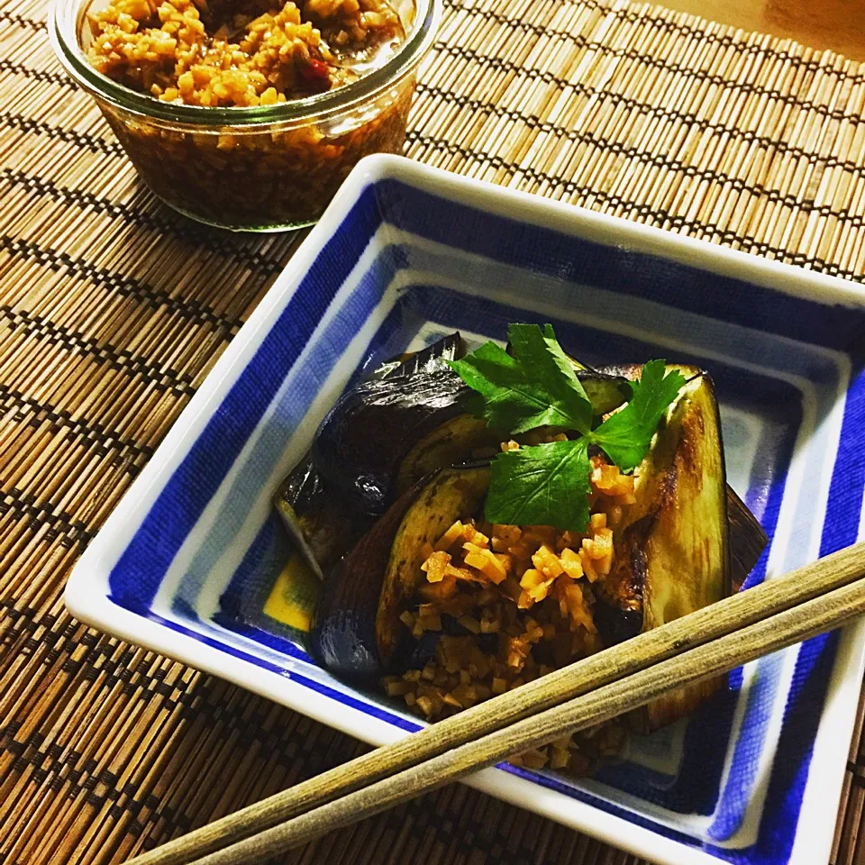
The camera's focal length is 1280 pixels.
Work out how far point (813, 498) is from the camera's viewpoint.

Approximately 29.3 centimetres.

Depth of the grilled eggplant slice located at (671, 537) from the viewer?

Approximately 26.6 centimetres.

What's the distance to the green herb leaf located at (526, 382) from the camera position?

Approximately 27.6 centimetres.

So how far away from us is point (246, 378) in this picture?

Approximately 29.5 centimetres.

How far from the camera would you say point (568, 495) is?

Approximately 26.0 centimetres.

what depth is point (284, 508) at

Approximately 29.6 centimetres.

